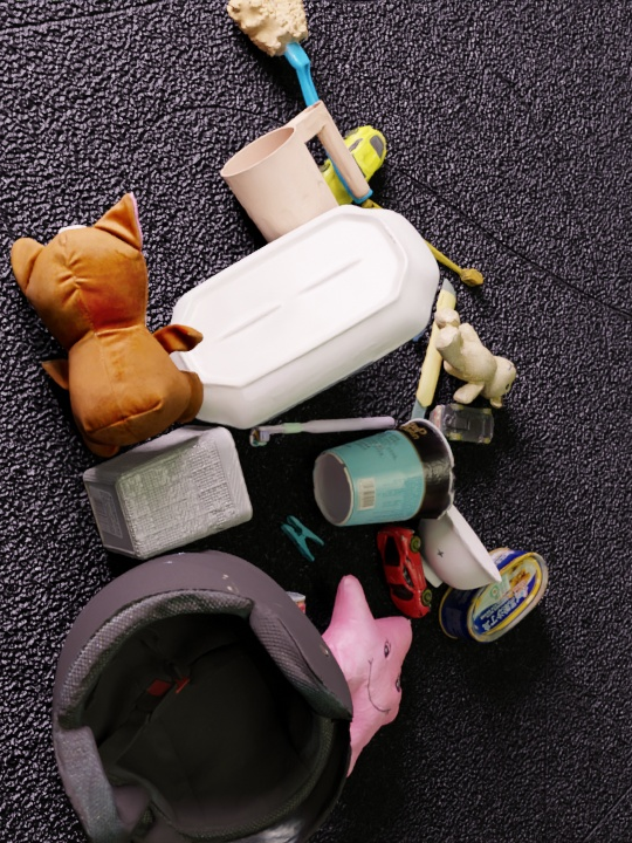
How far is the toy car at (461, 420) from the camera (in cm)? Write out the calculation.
Edge pixels: (429, 418), (494, 426)
Real span ≈ 7.6 cm
Span in the image = sqrt((494 - 429)^2 + (426 - 418)^2) = 65 px
Focal length ≈ 1070 px
Depth = focal length * real span / span in the image = 1070 * 7.6 / 65 = 125.1 cm
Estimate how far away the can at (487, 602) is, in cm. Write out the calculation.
Edge pixels: (448, 636), (541, 555)
Real span ≈ 14.4 cm
Span in the image = sqrt((541 - 448)^2 + (636 - 555)^2) = 123 px
Depth = focal length * real span / span in the image = 1070 * 14.4 / 123 = 125.3 cm
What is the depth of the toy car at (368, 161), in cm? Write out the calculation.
Edge pixels: (381, 131), (331, 192)
Real span ≈ 8.2 cm
Span in the image = sqrt((381 - 331)^2 + (192 - 131)^2) = 79 px
Depth = focal length * real span / span in the image = 1070 * 8.2 / 79 = 111.1 cm
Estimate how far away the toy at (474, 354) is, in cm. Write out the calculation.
Edge pixels: (434, 314), (511, 386)
Real span ≈ 11.8 cm
Span in the image = sqrt((511 - 434)^2 + (386 - 314)^2) = 105 px
Depth = focal length * real span / span in the image = 1070 * 11.8 / 105 = 120.2 cm
